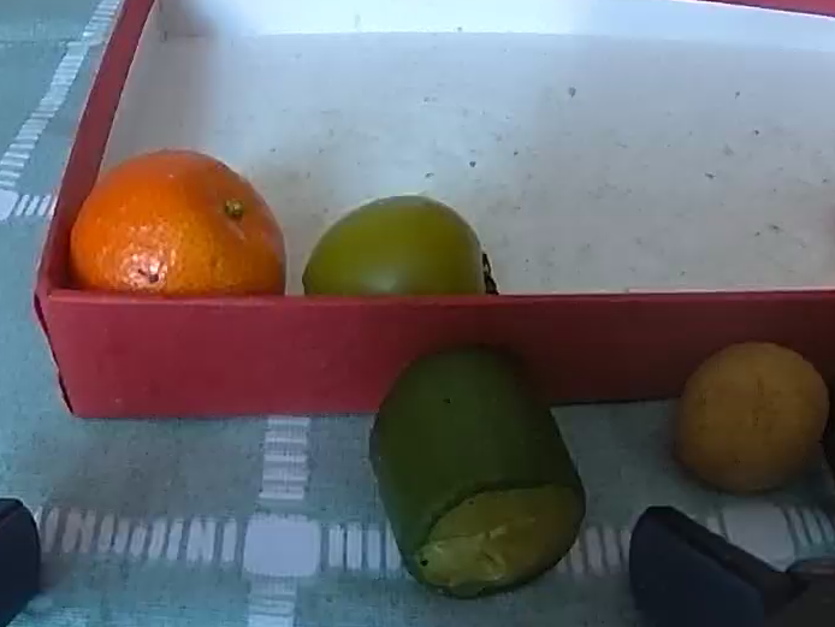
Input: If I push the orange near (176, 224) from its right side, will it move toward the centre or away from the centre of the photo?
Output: away from the centre
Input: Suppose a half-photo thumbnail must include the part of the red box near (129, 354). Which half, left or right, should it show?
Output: left
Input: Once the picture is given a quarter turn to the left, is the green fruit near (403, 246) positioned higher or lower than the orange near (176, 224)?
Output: higher
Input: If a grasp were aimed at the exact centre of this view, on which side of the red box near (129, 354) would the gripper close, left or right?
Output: right
